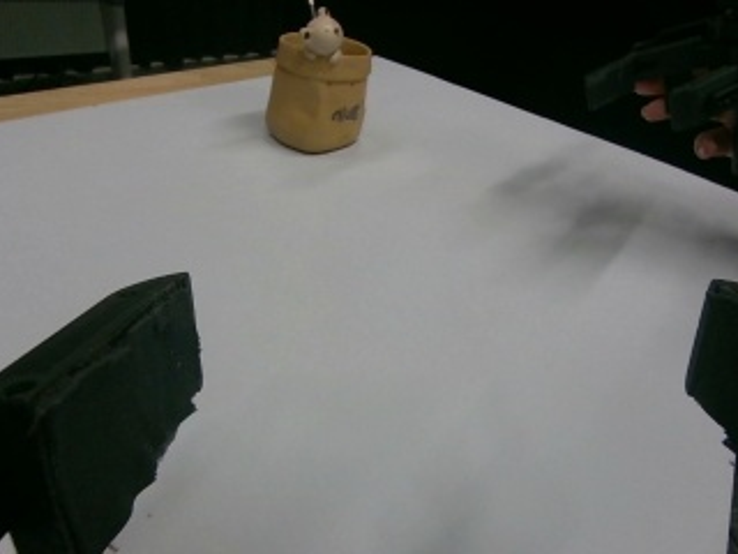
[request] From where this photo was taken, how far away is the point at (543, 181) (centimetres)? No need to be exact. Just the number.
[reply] 45
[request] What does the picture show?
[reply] A white table with a tan sack-like pot decorated with a little animal figure, seen between two dark gripper jaws, with a hand and a dark device at the upper right.
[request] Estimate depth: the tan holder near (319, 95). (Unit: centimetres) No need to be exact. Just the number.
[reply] 39
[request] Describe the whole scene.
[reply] A tan, sack-shaped container with a small pale animal figure on its rim stands near the far edge of a white tabletop. The dark jaws of the gripper show at the left and right edges. At the upper right, part of a hand and another dark gripper-like device appear against a dark background.
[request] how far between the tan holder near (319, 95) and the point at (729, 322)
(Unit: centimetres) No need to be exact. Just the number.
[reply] 36
